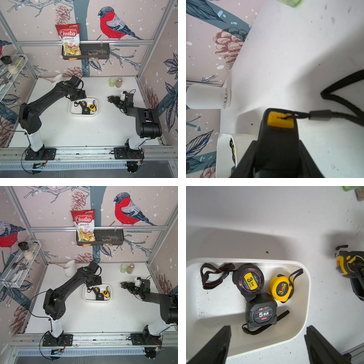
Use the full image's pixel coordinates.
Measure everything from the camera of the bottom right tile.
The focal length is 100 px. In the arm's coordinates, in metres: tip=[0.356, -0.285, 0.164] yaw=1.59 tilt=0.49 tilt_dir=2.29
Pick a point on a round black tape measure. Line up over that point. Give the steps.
Round black tape measure: at (248, 281)
Going straight down, the gripper lands at: (247, 291)
Offset right in the image ~ 0.003 m
Offset up in the image ~ 0.019 m
Image right, in the arm's axes = (cos(yaw), sin(yaw)) = (cos(1.59), sin(1.59)) = (-0.019, 1.000)
Image up, in the arm's axes = (-sin(yaw), cos(yaw)) = (-1.000, -0.019)
Move = offset right * image right + offset up * image up = 0.003 * (-0.019, 1.000) + 0.019 * (-1.000, -0.019) = (-0.019, 0.003) m
New position = tip + move = (0.356, -0.285) + (-0.019, 0.003) = (0.337, -0.282) m
Length of the move = sqrt((-0.019)**2 + 0.003**2) = 0.019 m
Lined up to begin with (within 0.02 m)? 0.019 < 0.02, so yes
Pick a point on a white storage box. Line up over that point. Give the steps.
White storage box: at (197, 302)
Going straight down, the gripper lands at: (247, 291)
Offset right in the image ~ -0.095 m
Offset up in the image ~ -0.021 m
Image right, in the arm's axes = (cos(yaw), sin(yaw)) = (cos(1.59), sin(1.59)) = (-0.019, 1.000)
Image up, in the arm's axes = (-sin(yaw), cos(yaw)) = (-1.000, -0.019)
Move = offset right * image right + offset up * image up = -0.095 * (-0.019, 1.000) + (-0.021) * (-1.000, -0.019) = (0.023, -0.095) m
New position = tip + move = (0.356, -0.285) + (0.023, -0.095) = (0.379, -0.380) m
Length of the move = sqrt(0.023**2 + (-0.095)**2) = 0.098 m
Lined up to begin with (within 0.02 m)? 0.098 >= 0.02, so no
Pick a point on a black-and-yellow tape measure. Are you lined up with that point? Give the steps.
Black-and-yellow tape measure: at (346, 262)
Going straight down, the gripper lands at: (247, 291)
Offset right in the image ~ 0.241 m
Offset up in the image ~ 0.047 m
Image right, in the arm's axes = (cos(yaw), sin(yaw)) = (cos(1.59), sin(1.59)) = (-0.019, 1.000)
Image up, in the arm's axes = (-sin(yaw), cos(yaw)) = (-1.000, -0.019)
Move = offset right * image right + offset up * image up = 0.241 * (-0.019, 1.000) + 0.047 * (-1.000, -0.019) = (-0.052, 0.240) m
New position = tip + move = (0.356, -0.285) + (-0.052, 0.240) = (0.304, -0.045) m
Length of the move = sqrt((-0.052)**2 + 0.240**2) = 0.246 m
Lined up (within 0.02 m)? 0.246 >= 0.02, so no
